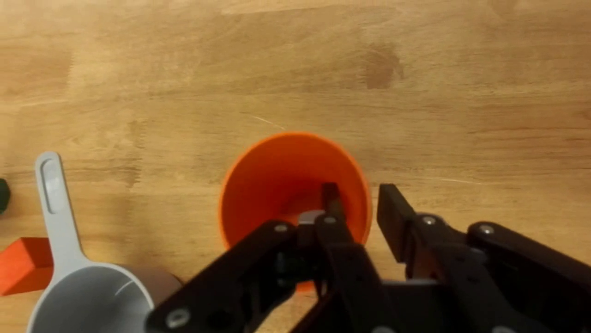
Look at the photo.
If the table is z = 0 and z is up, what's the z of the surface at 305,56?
0.0 cm
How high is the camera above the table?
25.0 cm
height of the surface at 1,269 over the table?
3.4 cm
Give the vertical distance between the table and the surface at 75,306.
3.5 cm
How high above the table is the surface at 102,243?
0.0 cm
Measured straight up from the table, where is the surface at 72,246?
5.9 cm
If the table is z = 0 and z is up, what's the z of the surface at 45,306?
5.5 cm
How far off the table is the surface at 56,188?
5.6 cm
